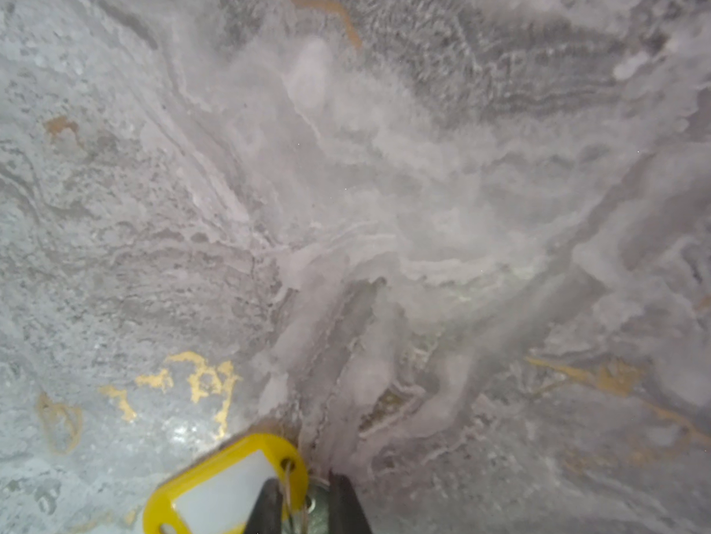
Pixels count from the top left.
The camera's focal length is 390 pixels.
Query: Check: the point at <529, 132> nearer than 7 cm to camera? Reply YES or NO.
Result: NO
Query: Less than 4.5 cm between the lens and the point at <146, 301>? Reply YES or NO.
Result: NO
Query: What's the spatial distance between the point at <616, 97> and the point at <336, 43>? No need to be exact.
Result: 6 cm
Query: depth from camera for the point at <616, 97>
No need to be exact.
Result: 10 cm
